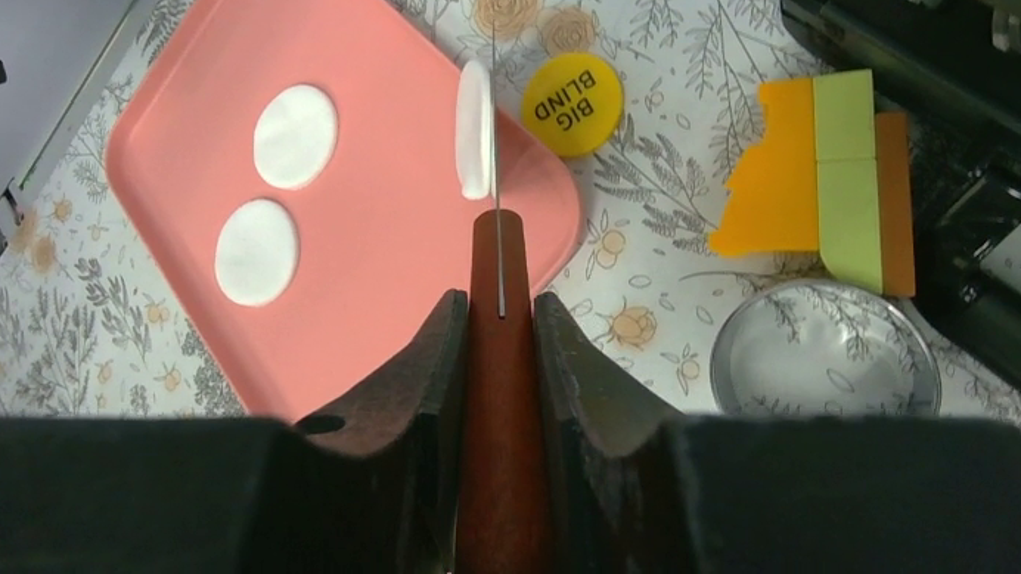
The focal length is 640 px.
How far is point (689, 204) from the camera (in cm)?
27.7
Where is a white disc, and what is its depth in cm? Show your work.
Position in the image: (258, 242)
Edge pixels: (257, 199), (257, 306)
Apparent size = 306 − 199 = 107 px
Actual size ≈ 6.3 cm
Depth = focal length × actual size ÷ apparent size = 640 × 6.3 ÷ 107 = 37.7 cm
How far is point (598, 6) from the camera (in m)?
0.305
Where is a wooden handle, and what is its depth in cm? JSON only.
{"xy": [502, 500], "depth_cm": 9.4}
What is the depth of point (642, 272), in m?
0.282
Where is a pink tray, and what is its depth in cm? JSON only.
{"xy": [289, 24], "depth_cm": 38.8}
